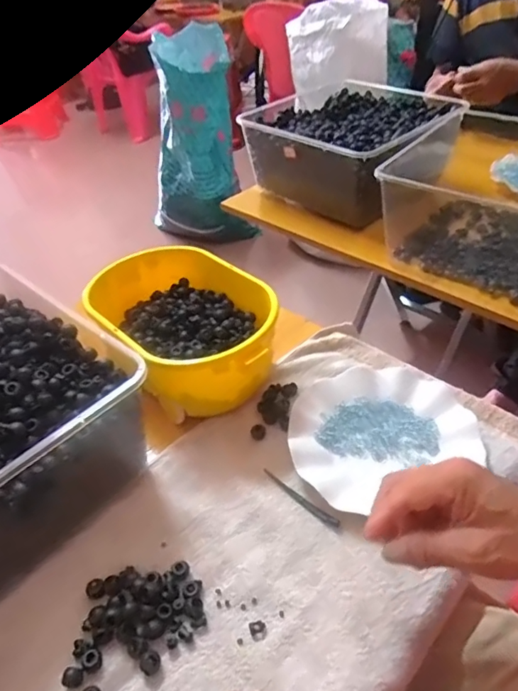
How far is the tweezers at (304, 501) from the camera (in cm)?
48.4
